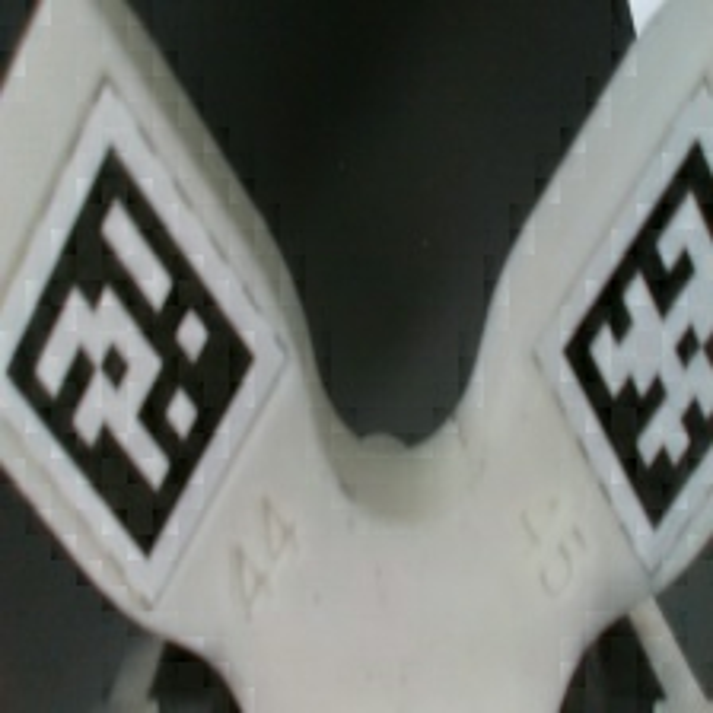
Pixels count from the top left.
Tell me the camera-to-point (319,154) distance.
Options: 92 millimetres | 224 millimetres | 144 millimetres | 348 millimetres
144 millimetres
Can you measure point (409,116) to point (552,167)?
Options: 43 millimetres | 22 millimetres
43 millimetres
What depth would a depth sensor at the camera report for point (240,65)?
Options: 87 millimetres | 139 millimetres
139 millimetres
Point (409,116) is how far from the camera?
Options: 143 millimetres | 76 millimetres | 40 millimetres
143 millimetres
